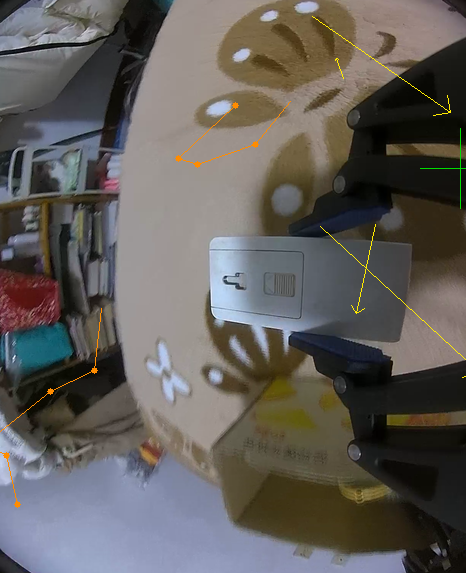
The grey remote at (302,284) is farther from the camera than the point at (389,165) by 6.1 cm.
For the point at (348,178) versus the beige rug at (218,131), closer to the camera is the point at (348,178).
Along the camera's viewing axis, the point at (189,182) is 22.7 cm out.
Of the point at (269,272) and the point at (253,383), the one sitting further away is the point at (253,383).
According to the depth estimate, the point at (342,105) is 13.1 cm from the camera.
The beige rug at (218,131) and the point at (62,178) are 80.4 cm apart.
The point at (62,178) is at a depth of 64.0 cm.
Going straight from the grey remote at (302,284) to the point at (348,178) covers 5.7 cm.
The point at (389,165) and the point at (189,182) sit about 21.1 cm from each other.
